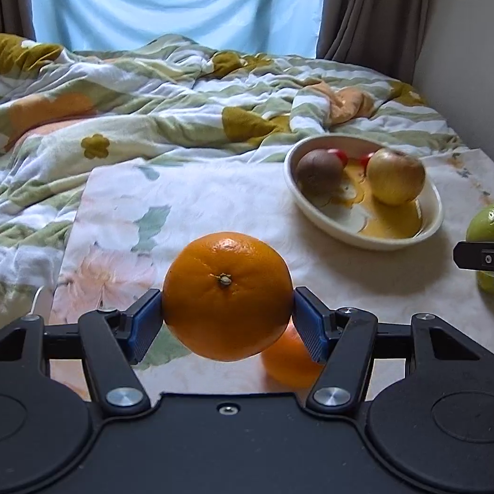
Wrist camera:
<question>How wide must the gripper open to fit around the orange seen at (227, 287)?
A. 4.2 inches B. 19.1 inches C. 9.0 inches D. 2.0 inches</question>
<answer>D</answer>
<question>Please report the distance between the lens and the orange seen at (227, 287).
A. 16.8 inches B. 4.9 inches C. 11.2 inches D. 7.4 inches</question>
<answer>B</answer>
